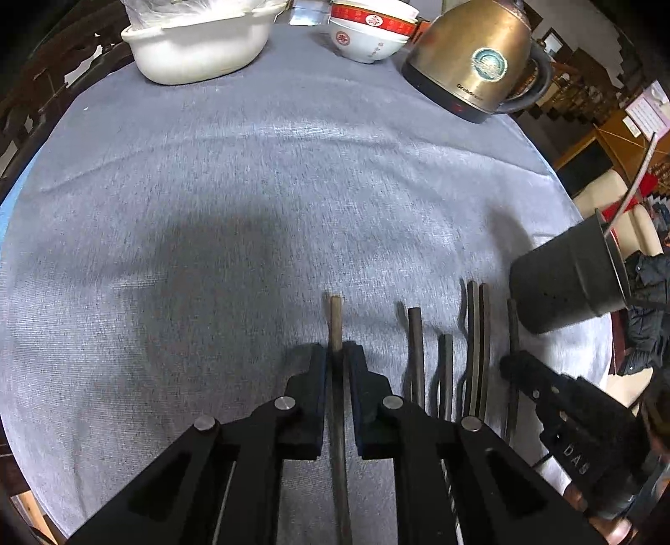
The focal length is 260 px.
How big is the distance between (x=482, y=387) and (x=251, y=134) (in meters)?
0.25

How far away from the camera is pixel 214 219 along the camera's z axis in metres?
0.14

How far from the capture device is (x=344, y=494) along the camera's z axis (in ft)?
0.35

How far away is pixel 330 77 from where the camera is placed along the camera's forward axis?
0.22 meters

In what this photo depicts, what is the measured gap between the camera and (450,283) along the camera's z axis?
0.545 ft

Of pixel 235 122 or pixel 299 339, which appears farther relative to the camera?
pixel 235 122

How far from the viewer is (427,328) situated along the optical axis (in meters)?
0.15

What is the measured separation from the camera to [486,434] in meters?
0.06

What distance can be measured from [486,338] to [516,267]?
8.4 cm

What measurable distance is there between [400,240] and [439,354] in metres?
0.08

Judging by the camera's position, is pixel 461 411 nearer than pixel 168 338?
No

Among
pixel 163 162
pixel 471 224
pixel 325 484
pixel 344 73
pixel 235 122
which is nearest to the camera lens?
pixel 325 484

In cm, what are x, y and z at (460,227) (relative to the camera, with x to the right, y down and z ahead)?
(10.3, -5.0, 18.8)

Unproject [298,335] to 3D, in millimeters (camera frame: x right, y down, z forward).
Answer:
(-18, 24, 129)

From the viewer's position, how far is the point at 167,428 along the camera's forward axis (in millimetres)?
96

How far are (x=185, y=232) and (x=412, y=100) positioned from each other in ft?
0.98

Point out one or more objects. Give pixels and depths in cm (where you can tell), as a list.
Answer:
- brass kettle (473, 58)
- grey cloth (251, 201): 14.6 cm

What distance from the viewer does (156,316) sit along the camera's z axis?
0.11 meters
